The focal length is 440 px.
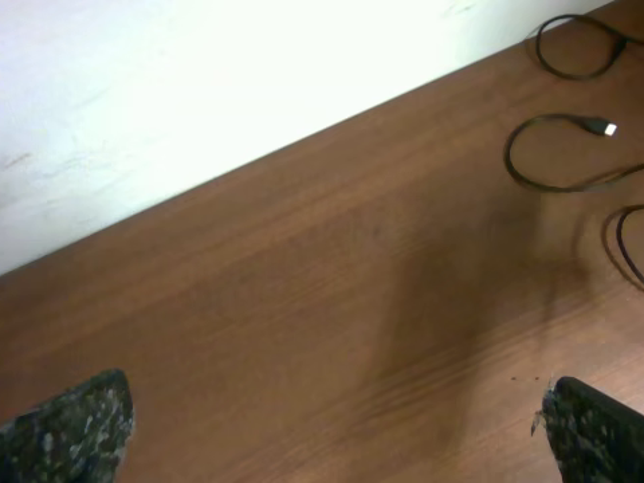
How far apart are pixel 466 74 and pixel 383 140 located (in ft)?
0.61

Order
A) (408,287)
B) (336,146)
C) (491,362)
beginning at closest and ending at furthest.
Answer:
(491,362) < (408,287) < (336,146)

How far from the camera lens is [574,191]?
58.5 cm

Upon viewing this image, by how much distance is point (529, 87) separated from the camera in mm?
672

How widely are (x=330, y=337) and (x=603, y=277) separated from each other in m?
0.35

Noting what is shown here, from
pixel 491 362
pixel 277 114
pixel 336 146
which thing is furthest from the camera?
pixel 336 146

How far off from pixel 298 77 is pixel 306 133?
111mm

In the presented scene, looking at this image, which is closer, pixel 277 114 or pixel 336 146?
pixel 277 114

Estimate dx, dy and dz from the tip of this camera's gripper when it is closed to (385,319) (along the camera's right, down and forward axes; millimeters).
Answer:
(77, 66, 458)

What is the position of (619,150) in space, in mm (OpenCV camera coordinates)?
(430, -131, 600)

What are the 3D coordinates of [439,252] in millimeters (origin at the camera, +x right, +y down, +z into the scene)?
(159, 15, 579)

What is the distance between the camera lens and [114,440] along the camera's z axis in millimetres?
91

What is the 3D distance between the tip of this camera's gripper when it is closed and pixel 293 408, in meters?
0.46

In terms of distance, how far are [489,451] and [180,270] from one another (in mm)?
460

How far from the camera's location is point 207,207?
0.67m

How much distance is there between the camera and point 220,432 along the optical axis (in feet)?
1.73

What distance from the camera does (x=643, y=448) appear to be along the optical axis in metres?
0.07

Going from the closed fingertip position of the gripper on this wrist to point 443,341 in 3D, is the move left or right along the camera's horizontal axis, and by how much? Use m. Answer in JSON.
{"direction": "right", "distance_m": 0.146}

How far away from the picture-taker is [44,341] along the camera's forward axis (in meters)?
0.62

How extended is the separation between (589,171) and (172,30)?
568mm

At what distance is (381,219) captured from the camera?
61.5 centimetres

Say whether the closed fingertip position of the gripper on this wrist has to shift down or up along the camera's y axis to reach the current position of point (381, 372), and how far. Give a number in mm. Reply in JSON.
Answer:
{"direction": "down", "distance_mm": 125}

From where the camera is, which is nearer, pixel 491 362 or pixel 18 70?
pixel 18 70

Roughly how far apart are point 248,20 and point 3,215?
16.00 inches

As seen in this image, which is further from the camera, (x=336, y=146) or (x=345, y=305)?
(x=336, y=146)

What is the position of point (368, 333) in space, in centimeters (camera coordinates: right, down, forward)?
(5.9, 11.6, 54.9)

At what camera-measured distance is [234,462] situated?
0.51m
